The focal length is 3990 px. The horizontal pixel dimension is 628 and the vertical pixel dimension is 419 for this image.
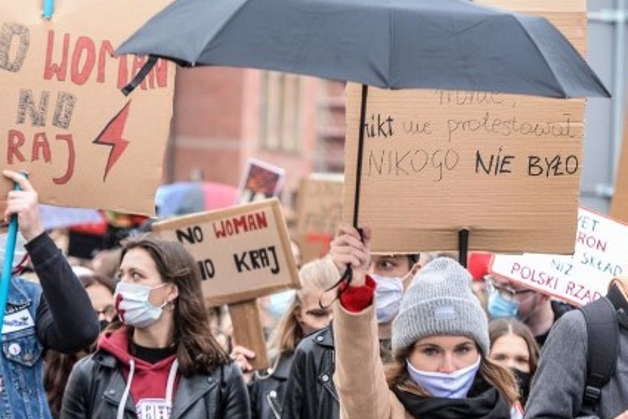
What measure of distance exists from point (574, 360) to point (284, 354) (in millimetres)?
2773

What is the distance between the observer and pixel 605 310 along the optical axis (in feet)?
43.8

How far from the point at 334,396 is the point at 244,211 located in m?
4.35

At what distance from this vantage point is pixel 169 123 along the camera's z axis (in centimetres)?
1358

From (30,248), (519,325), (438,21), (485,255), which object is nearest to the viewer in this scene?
(438,21)

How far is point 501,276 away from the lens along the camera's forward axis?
18.1 meters

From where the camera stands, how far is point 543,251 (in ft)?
43.2

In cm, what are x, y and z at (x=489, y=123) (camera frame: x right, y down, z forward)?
(58, -28, 1314)

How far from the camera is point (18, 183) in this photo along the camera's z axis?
12.9 meters

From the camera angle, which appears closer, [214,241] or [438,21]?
[438,21]

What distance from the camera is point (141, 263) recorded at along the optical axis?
14316 millimetres

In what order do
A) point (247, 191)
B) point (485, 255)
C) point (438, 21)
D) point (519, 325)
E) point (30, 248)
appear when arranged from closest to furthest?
point (438, 21), point (30, 248), point (519, 325), point (485, 255), point (247, 191)

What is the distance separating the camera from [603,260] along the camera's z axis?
1763 centimetres

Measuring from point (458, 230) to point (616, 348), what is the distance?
772 millimetres

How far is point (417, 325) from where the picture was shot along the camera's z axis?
11075mm

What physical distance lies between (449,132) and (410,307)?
1958mm

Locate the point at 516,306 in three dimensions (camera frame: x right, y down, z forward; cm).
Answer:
(96, 46, 1886)

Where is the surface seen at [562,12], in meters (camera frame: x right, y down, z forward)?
(0.85, -0.67, 13.60)

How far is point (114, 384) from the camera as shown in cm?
1420

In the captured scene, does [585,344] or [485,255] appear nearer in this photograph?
[585,344]

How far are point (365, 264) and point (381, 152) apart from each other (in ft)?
7.50

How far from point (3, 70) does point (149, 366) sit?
165 cm

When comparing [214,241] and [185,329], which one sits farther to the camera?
[214,241]
